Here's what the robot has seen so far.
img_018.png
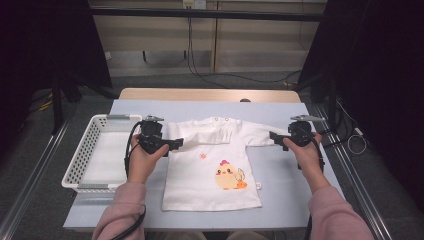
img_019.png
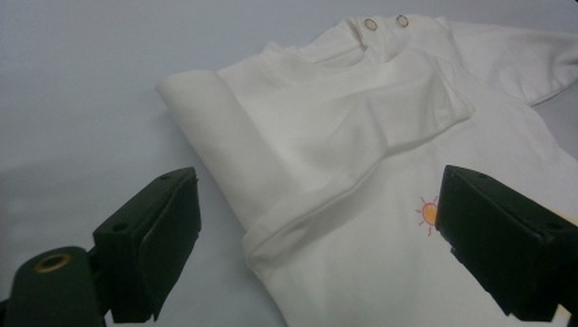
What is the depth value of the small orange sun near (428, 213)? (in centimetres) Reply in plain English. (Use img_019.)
The depth of the small orange sun near (428, 213) is 18.8 cm.

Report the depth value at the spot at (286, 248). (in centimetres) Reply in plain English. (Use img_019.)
From the look of it, the spot at (286, 248) is 13.8 cm from the camera.

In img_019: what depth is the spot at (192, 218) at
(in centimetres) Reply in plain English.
The depth of the spot at (192, 218) is 9.1 cm.

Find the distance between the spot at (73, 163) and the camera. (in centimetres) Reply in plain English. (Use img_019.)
The range from the camera to the spot at (73, 163) is 15.9 cm.

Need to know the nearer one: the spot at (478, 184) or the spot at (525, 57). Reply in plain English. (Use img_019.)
In the comparison between the spot at (478, 184) and the spot at (525, 57), the closer to the camera is the spot at (478, 184).

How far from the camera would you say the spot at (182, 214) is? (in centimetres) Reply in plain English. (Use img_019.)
From the lens, the spot at (182, 214) is about 8.4 cm away.

